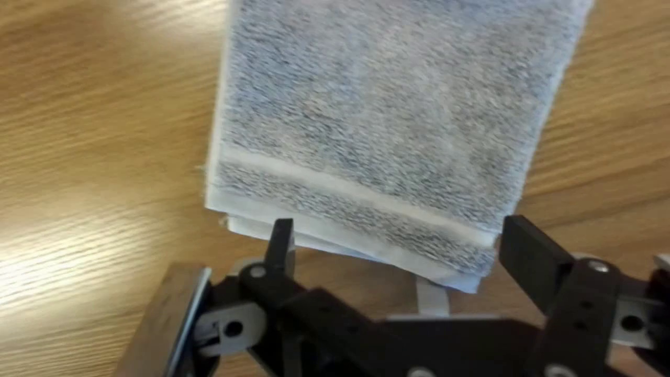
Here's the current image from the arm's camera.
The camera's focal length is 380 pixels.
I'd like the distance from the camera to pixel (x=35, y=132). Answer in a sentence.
The camera is separated from pixel (x=35, y=132) by 23.8 cm.

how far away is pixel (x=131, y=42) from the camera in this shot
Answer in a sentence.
Measured from the camera, pixel (x=131, y=42) is 22.2 cm away.

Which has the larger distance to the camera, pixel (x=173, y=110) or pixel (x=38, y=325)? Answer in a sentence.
Depth comparison of pixel (x=173, y=110) and pixel (x=38, y=325): the farther is pixel (x=38, y=325).

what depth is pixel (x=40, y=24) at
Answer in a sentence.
Along the camera's viewing axis, pixel (x=40, y=24) is 22.5 cm out.

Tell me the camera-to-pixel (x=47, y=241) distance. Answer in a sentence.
Pixel (x=47, y=241) sits 25.5 cm from the camera.

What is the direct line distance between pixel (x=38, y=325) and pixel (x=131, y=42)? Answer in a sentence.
Taking depth into account, pixel (x=38, y=325) and pixel (x=131, y=42) are 21.1 cm apart.

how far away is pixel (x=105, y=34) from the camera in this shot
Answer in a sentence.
Looking through the camera, pixel (x=105, y=34) is about 22.3 cm away.

